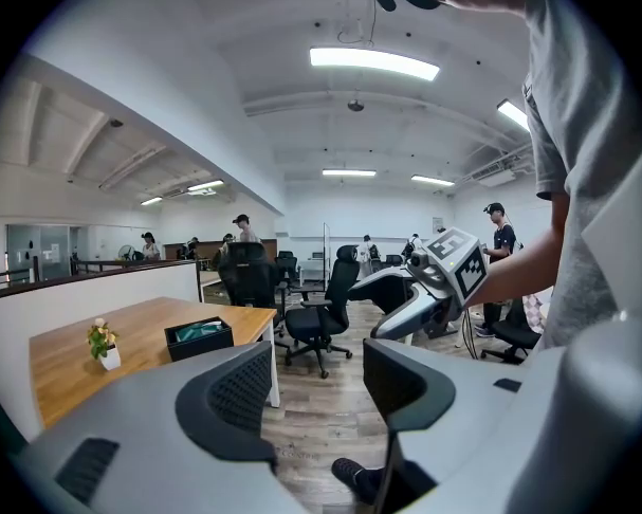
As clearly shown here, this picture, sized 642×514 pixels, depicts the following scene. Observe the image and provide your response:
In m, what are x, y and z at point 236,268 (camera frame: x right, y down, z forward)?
(-0.694, 0.089, 1.214)

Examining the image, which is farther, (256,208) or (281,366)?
(256,208)

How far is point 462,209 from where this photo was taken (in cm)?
422.1

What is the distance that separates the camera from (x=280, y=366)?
1.340m

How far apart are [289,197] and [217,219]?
2.609 metres

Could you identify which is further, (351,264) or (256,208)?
(256,208)

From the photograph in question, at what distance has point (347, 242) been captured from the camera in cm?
476.3

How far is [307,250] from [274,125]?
3.350 metres

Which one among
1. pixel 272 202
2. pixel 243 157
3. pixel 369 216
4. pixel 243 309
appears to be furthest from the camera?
pixel 369 216

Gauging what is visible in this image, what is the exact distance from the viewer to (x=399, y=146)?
10.293ft

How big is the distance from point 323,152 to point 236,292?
3.805 meters

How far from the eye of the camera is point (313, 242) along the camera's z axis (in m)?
4.838

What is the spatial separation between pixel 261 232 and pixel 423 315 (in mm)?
5205

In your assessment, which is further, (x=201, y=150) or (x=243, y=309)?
(x=201, y=150)

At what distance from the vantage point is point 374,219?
4.716 metres

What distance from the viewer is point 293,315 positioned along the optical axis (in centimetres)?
151.3

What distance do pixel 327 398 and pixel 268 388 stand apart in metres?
1.364

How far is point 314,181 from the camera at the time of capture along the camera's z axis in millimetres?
4750

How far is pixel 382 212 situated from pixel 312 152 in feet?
8.752

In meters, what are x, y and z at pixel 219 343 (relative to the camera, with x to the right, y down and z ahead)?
(-0.333, 0.283, 0.431)

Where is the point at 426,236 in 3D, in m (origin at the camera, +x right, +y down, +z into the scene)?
(3.459, -0.691, 4.676)

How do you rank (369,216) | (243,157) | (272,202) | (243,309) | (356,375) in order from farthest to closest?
(369,216)
(272,202)
(243,157)
(356,375)
(243,309)

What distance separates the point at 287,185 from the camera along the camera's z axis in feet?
15.724
